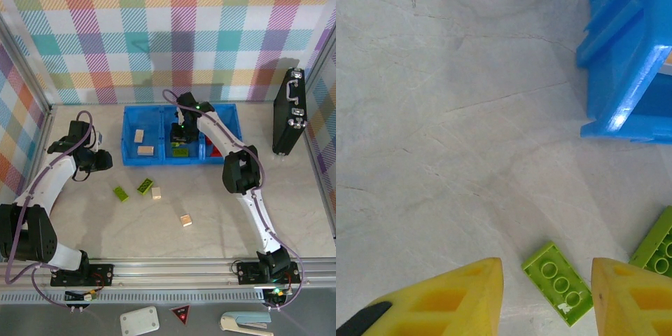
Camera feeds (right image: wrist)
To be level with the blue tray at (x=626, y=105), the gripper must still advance 8.3 centimetres.
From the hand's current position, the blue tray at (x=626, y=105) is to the right.
